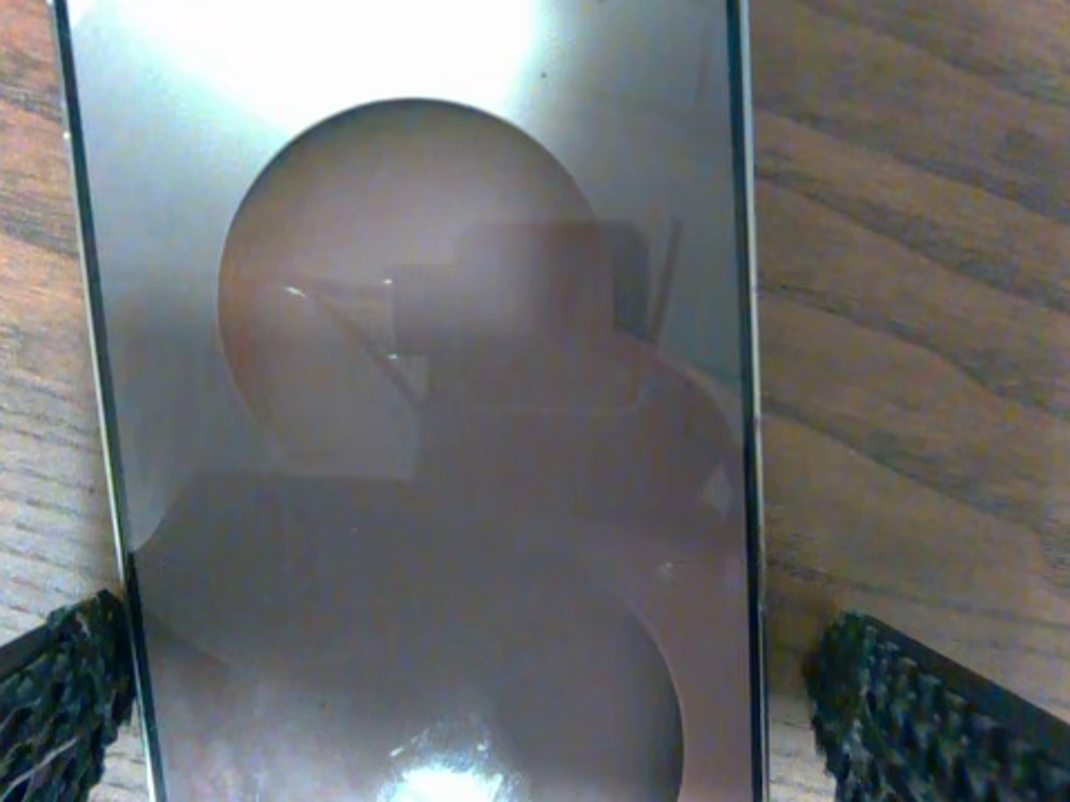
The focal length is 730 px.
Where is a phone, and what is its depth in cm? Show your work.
Location: (415, 188)
Edge pixels: (100, 407), (755, 390)
Apparent size = √((755 − 100)² + (407 − 390)²) = 655 px
Actual size ≈ 8.4 cm
Depth = focal length × actual size / apparent size = 730 × 8.4 / 655 = 9.4 cm
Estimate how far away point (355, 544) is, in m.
0.095
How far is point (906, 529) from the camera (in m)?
0.094
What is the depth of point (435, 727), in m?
0.098
